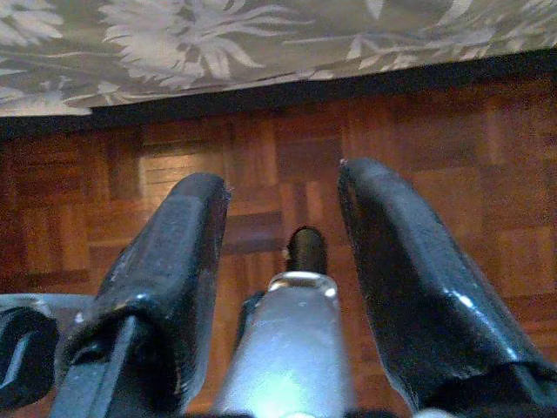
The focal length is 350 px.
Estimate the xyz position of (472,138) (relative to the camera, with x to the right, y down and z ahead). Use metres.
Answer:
(0.380, -0.128, 0.674)

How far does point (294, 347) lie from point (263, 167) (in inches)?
20.22

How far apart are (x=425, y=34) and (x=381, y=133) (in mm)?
268

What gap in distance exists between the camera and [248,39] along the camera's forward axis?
39.0 cm

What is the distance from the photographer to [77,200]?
701mm

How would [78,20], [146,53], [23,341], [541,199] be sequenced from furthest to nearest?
[541,199] → [146,53] → [78,20] → [23,341]

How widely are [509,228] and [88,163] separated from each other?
844 millimetres

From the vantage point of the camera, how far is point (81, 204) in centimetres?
70.2

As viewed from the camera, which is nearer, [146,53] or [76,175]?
[146,53]

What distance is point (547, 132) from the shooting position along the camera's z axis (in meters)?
0.67

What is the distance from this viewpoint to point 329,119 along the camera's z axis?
0.68 m

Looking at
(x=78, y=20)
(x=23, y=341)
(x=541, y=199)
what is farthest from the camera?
(x=541, y=199)

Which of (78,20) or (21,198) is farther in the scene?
(21,198)

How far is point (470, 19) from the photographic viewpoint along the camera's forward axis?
407mm

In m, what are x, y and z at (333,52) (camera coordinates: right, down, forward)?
(0.071, -0.188, 0.430)

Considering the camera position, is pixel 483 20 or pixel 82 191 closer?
pixel 483 20

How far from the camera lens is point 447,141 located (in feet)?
2.21

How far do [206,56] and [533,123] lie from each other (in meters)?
0.64

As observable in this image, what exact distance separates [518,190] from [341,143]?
0.36 meters

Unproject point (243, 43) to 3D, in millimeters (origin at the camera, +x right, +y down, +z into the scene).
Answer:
(-37, -183, 397)

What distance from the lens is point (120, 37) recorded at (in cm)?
35.8

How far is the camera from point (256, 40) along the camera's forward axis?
39.3cm

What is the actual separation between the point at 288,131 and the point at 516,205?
18.52 inches
